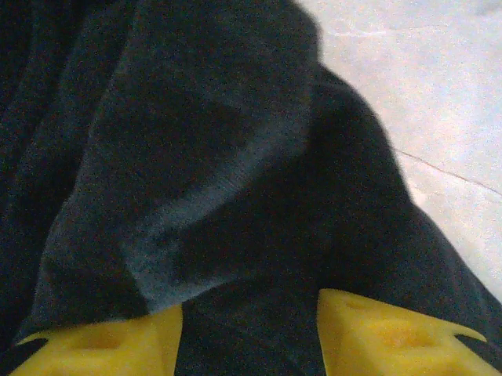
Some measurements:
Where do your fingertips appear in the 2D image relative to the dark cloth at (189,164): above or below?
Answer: below
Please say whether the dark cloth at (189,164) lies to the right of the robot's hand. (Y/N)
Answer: N
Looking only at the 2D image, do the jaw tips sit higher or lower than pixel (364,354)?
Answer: higher
